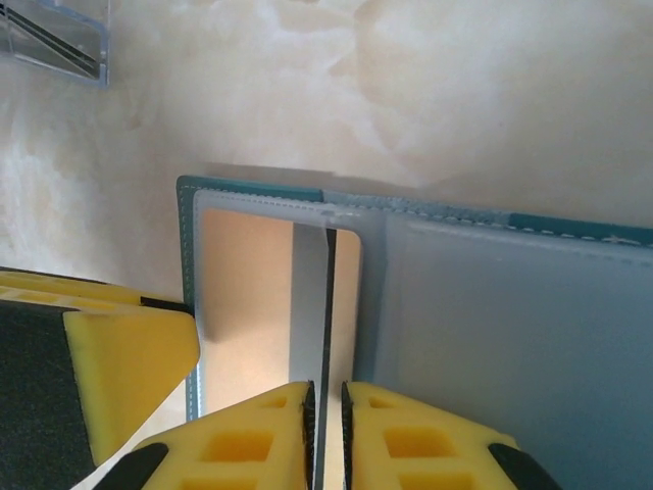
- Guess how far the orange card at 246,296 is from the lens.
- 4.3 in.
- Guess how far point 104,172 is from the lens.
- 6.7 in.
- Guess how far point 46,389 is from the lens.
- 3.3 in.
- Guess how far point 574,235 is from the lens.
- 2.8 in.
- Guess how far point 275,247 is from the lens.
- 3.9 in.
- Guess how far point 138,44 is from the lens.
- 5.6 in.
